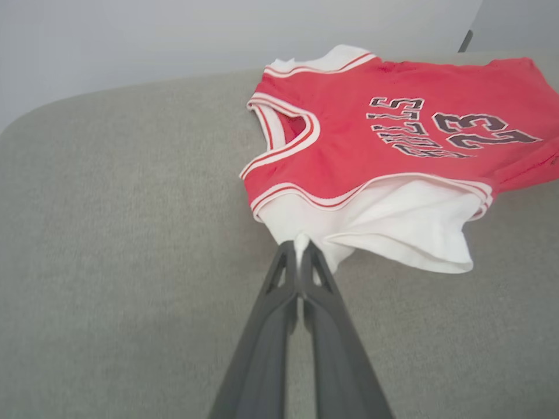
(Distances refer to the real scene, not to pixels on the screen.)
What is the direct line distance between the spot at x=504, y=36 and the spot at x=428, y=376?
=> about 99 cm
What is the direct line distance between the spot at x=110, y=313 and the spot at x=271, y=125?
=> about 25 cm
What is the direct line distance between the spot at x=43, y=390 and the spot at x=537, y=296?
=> about 43 cm
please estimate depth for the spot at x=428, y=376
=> about 23 cm
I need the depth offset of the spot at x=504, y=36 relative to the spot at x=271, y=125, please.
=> about 41 cm
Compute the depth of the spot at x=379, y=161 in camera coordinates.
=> about 26 cm
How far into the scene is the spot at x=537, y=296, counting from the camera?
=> about 24 cm
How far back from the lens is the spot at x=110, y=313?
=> about 25 cm
